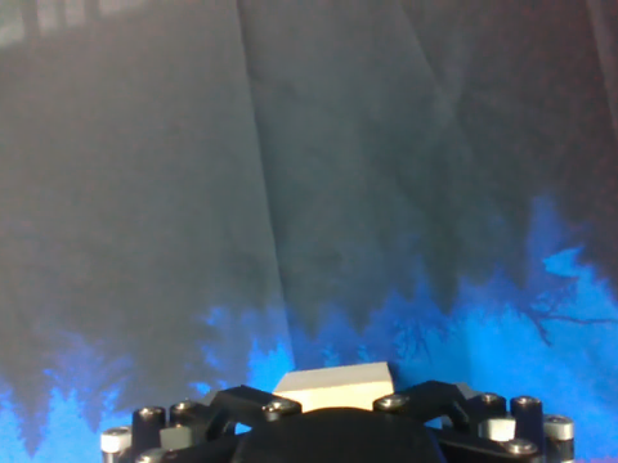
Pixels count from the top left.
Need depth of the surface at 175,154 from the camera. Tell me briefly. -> The surface at 175,154 is at a depth of 13.8 in.
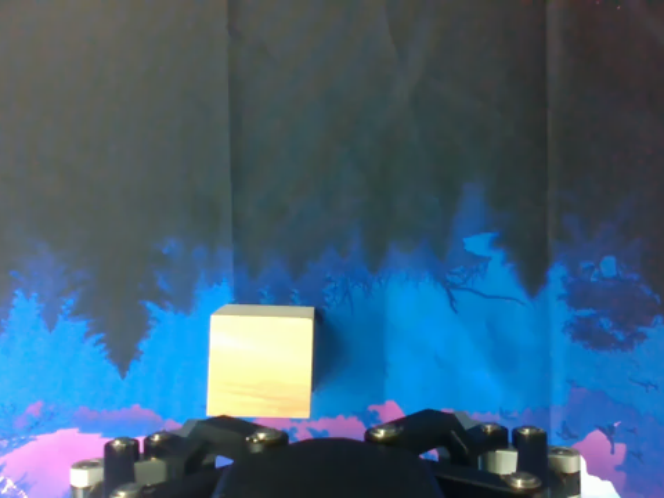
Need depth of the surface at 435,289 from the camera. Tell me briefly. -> The surface at 435,289 is at a depth of 16.0 in.
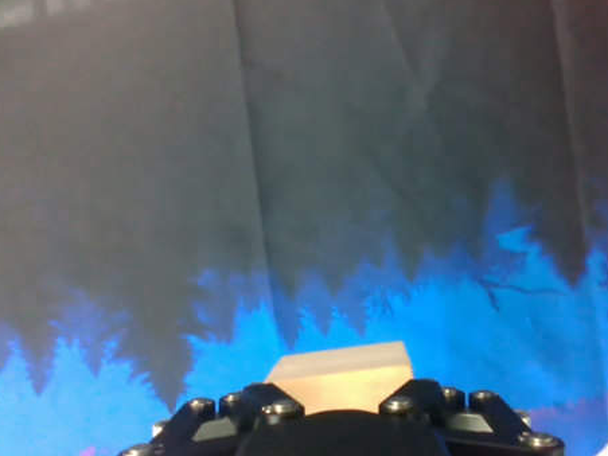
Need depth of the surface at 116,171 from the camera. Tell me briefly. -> The surface at 116,171 is at a depth of 15.9 in.
